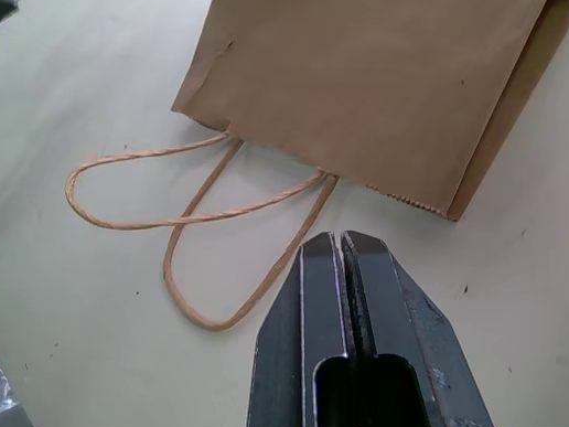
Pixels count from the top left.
How far is point 165,241 from where the picture was taken (mm)? No need to be exact. Digits only.
225
For this image, is the camera closer to point 116,161 or not, when compared with point 211,370? Yes or no?
No.
Is point 538,124 at less than 68 millimetres from the camera? Yes or no?
No.
Which is farther out, point 200,188 or point 405,308?
point 200,188
Please give distance of point 538,124 from point 200,188. Use mm. No need to be exact. Digits only.
159
